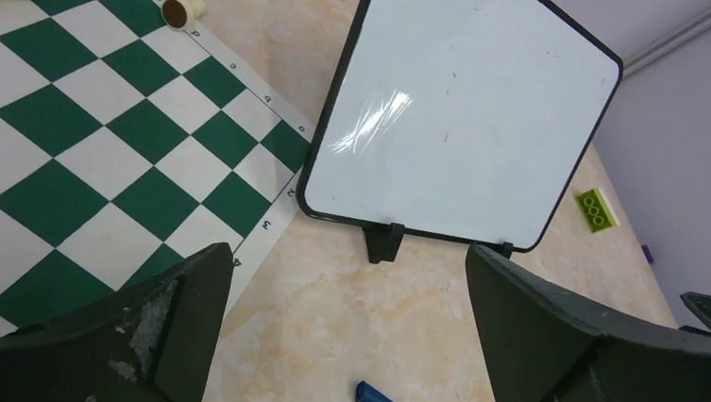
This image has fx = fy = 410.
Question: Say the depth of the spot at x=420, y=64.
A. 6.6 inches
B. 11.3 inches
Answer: B. 11.3 inches

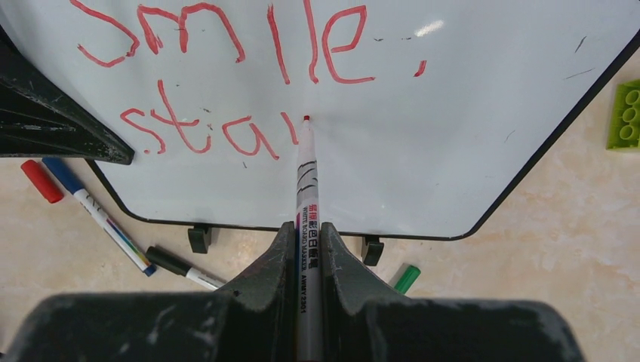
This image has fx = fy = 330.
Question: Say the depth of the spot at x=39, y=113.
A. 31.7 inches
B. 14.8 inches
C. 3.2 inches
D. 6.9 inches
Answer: D. 6.9 inches

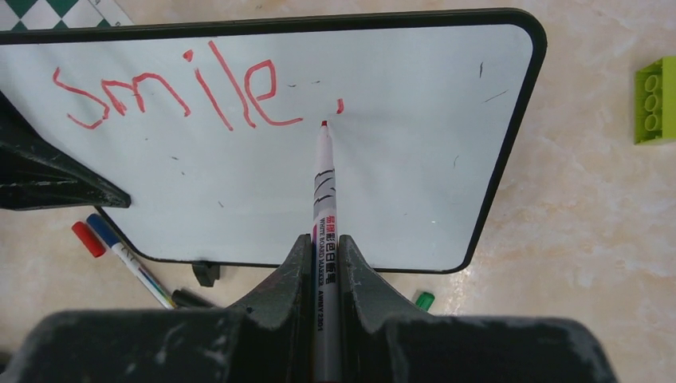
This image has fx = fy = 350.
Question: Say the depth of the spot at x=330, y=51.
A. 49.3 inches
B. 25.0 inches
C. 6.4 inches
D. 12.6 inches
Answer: C. 6.4 inches

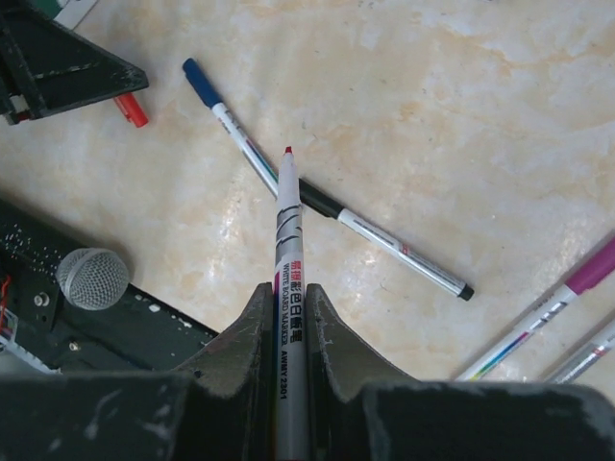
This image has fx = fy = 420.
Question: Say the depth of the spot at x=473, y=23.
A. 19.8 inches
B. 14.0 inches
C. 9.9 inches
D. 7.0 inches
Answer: C. 9.9 inches

